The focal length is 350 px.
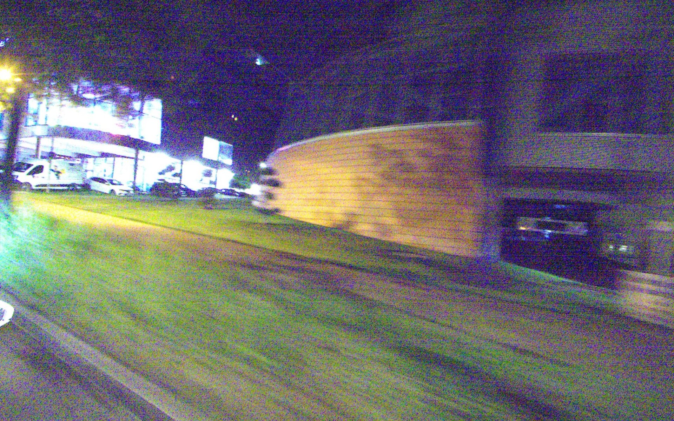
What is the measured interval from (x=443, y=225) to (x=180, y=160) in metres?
38.0

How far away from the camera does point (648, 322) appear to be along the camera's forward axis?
610 centimetres

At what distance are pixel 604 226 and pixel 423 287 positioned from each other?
31.8m

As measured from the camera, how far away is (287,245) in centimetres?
1101

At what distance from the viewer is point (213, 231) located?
1252 cm

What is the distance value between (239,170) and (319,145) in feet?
121

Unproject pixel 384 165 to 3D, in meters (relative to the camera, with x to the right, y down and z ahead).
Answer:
(1.91, -2.21, 14.45)

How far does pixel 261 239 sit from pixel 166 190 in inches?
553

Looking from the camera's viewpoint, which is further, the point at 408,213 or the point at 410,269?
the point at 408,213

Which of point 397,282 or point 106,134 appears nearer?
point 397,282

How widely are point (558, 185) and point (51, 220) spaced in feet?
87.8

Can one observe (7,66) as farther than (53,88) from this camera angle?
No

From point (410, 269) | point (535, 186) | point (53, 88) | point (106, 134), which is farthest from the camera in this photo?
point (106, 134)

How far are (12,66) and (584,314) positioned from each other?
623 inches

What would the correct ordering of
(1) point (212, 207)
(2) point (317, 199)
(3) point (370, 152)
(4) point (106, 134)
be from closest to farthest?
(3) point (370, 152)
(2) point (317, 199)
(1) point (212, 207)
(4) point (106, 134)

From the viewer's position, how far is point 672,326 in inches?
82.4

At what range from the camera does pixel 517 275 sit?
9.42m

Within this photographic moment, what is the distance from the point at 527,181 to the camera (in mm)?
23309

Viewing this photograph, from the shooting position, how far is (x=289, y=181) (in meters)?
18.8

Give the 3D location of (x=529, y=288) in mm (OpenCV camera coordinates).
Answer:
(4426, 1527, 8011)

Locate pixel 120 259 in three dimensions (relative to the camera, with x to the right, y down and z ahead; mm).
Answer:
(-3765, 650, 5982)

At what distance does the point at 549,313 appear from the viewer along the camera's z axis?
21.2ft

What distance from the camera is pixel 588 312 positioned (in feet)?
21.4
